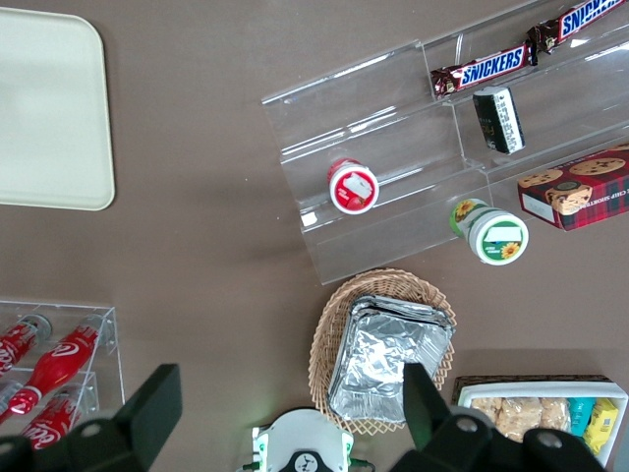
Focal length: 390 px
Depth estimate for point (380, 363), please. Give it in mm.
579 mm.
Estimate the distance that separates point (443, 160) and point (345, 137). Give it in mm.
153 mm.
Give an estimate of the distance between point (432, 133) and point (344, 230). Give it in mm.
191 mm.
